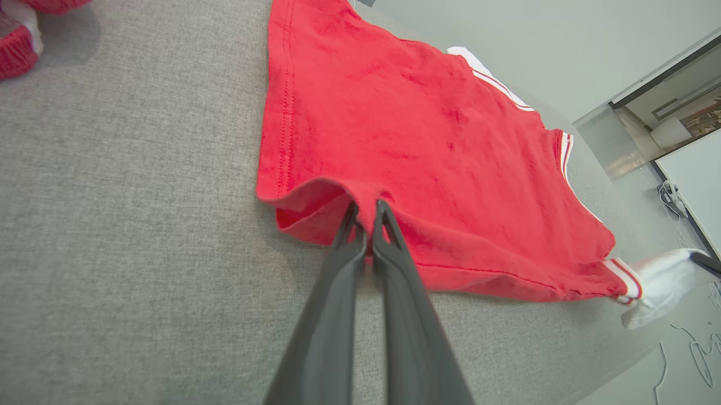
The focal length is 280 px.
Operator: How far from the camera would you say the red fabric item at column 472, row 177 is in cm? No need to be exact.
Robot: 26
